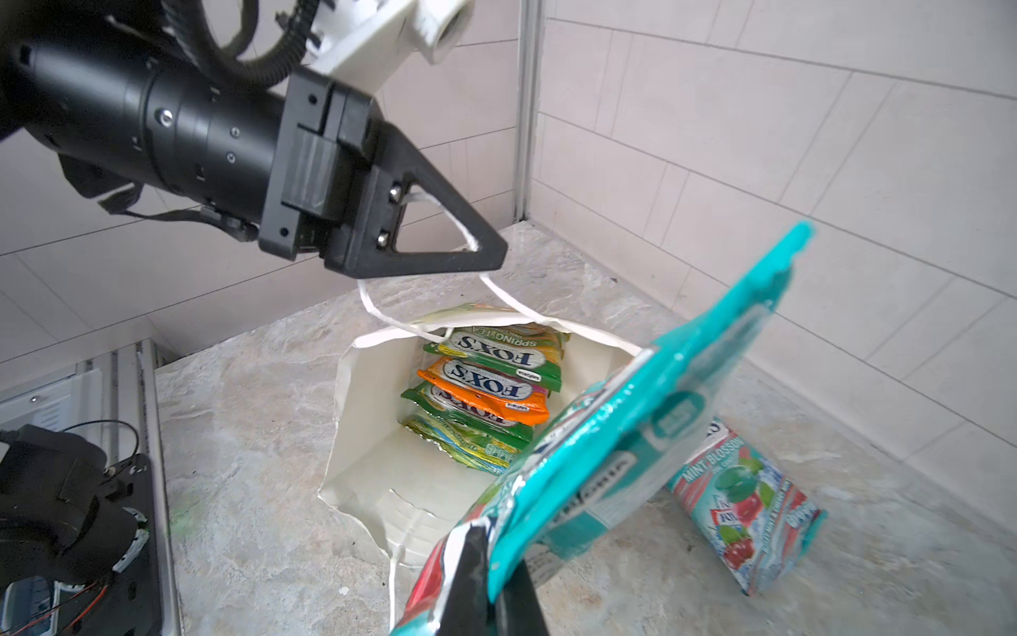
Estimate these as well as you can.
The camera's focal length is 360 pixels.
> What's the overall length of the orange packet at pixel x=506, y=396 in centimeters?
12.6 cm
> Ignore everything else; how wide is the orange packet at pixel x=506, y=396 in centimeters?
3.5 cm
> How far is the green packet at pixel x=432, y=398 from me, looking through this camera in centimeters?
34.7 cm
